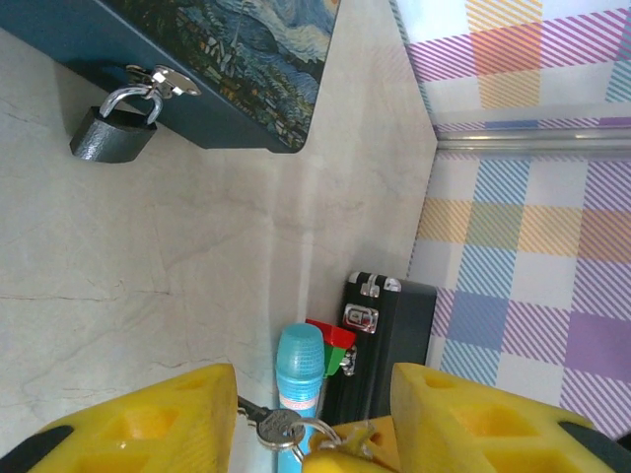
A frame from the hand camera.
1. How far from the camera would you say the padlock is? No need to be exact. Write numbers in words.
Eighteen centimetres.
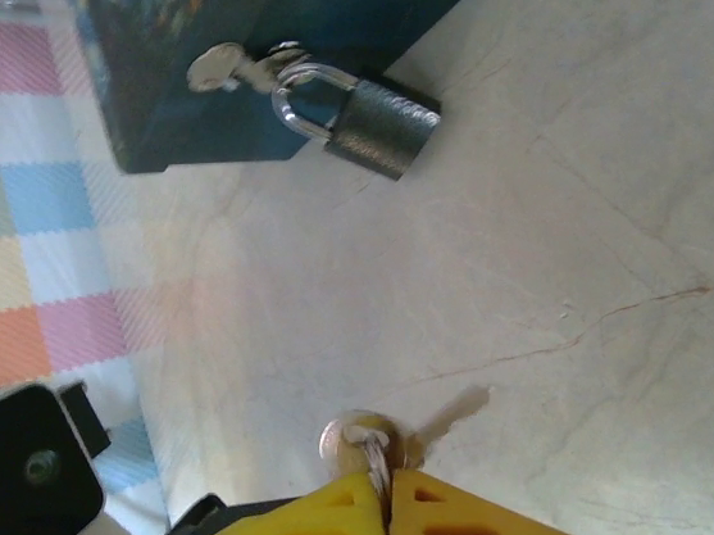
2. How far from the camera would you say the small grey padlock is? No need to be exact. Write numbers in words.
Sixteen centimetres.
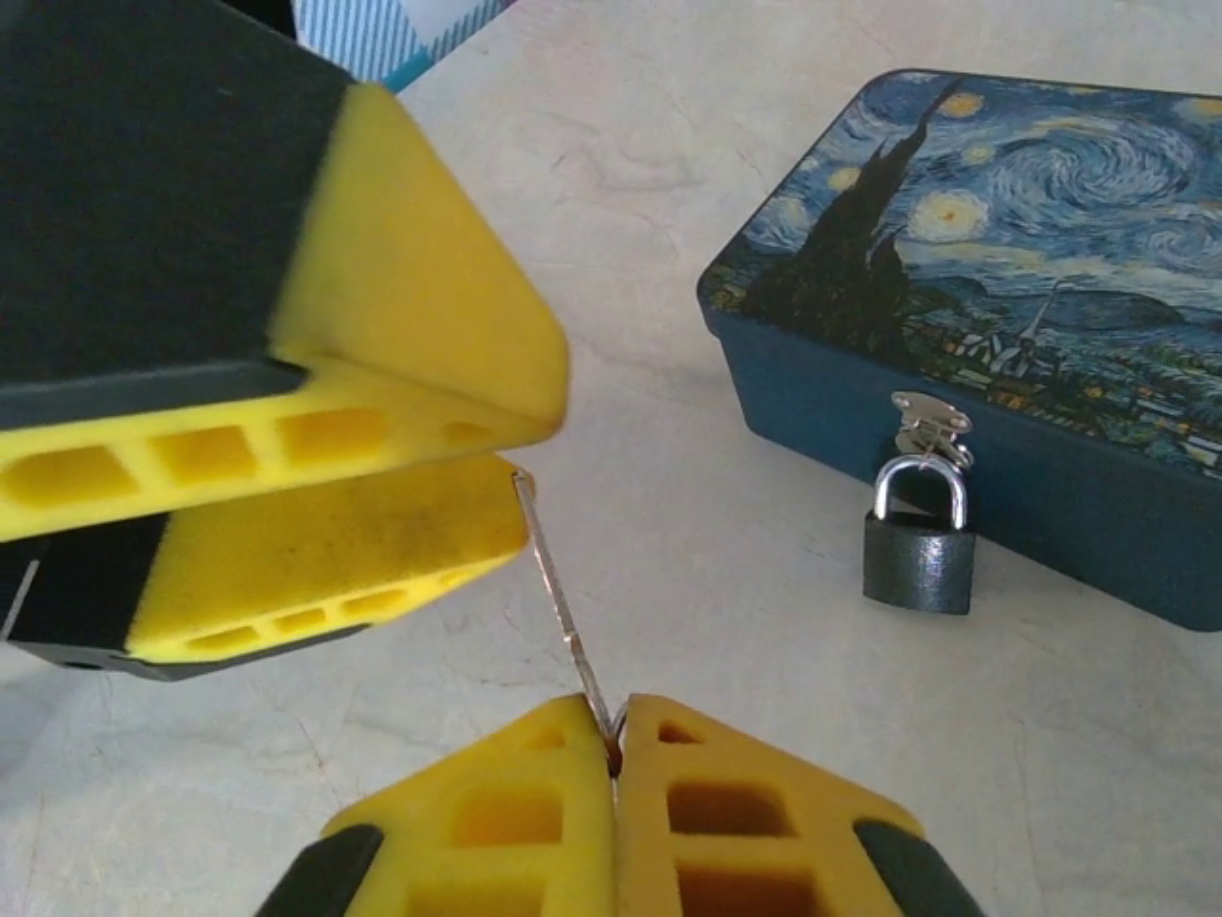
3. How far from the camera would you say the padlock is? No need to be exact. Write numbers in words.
Twenty-two centimetres.
